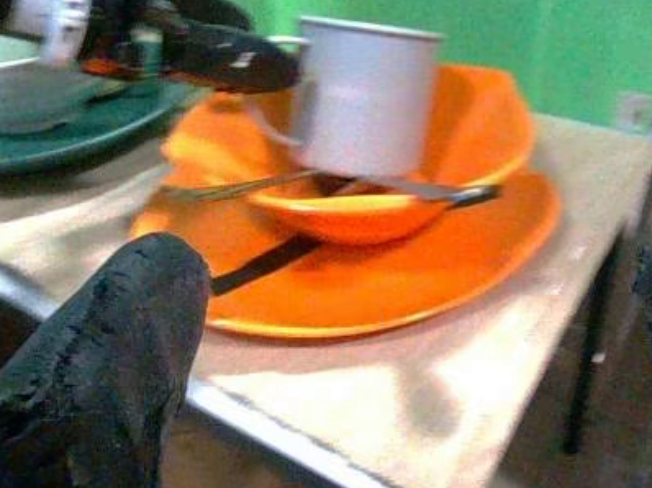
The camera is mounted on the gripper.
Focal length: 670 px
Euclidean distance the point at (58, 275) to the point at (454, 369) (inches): 8.4
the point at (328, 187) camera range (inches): 14.6
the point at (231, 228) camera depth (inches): 14.5
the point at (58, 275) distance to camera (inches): 14.2
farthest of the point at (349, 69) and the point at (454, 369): point at (349, 69)
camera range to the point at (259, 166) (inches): 15.1
